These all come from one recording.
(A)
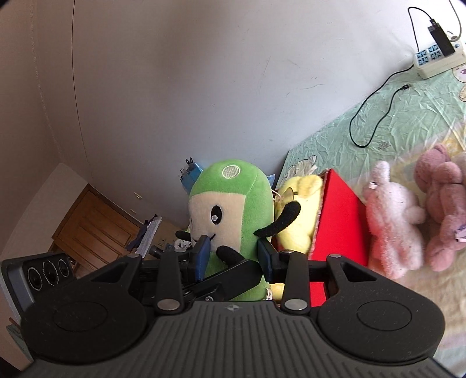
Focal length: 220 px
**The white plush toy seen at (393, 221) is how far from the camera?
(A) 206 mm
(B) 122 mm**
A

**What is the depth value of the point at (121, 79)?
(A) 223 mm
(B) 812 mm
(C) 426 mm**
B

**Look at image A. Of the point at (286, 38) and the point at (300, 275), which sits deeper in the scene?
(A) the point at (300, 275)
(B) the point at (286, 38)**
B

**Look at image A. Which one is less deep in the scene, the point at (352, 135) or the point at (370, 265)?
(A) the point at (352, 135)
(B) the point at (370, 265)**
B

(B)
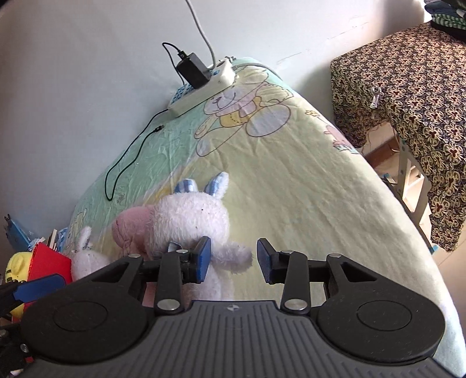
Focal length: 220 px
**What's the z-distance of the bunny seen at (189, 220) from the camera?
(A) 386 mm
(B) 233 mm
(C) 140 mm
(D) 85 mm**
C

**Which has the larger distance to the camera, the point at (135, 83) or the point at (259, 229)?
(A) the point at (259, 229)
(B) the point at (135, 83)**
B

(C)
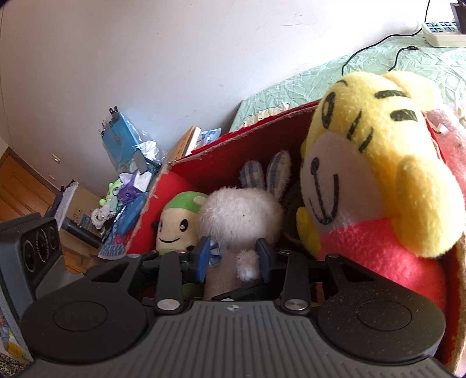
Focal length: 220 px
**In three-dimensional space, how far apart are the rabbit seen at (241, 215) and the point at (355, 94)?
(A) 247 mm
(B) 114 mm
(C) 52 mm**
B

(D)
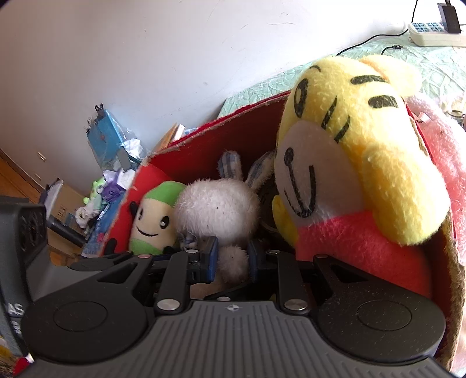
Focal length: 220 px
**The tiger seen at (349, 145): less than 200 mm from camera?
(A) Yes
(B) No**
A

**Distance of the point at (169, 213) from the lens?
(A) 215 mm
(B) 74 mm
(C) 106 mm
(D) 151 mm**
A

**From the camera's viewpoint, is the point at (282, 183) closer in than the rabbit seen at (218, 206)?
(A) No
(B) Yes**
B

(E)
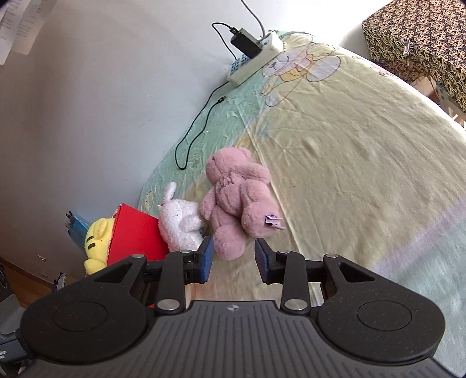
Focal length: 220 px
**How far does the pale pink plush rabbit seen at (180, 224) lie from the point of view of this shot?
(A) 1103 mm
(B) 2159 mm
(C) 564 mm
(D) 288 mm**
D

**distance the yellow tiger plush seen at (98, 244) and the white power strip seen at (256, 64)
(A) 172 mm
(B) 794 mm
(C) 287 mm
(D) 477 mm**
D

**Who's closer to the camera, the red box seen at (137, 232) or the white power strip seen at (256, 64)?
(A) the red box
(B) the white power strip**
A

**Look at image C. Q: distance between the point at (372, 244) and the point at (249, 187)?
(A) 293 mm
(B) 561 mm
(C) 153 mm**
C

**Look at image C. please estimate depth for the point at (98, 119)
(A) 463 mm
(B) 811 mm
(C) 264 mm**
B

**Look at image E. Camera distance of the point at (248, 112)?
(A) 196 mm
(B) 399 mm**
B

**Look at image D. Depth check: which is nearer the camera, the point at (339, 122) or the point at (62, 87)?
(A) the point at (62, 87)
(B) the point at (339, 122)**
B

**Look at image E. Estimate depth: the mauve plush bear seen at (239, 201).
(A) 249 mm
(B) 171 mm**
A

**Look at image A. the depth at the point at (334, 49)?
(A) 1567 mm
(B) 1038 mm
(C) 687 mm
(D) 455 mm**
D

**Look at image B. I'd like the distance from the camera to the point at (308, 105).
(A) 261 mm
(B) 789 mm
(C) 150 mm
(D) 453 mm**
A

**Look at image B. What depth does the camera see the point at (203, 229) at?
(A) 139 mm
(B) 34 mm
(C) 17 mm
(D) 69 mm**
A

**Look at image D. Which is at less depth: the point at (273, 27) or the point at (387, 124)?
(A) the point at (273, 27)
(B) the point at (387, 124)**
B

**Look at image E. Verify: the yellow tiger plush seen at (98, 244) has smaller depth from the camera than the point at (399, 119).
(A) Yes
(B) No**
B

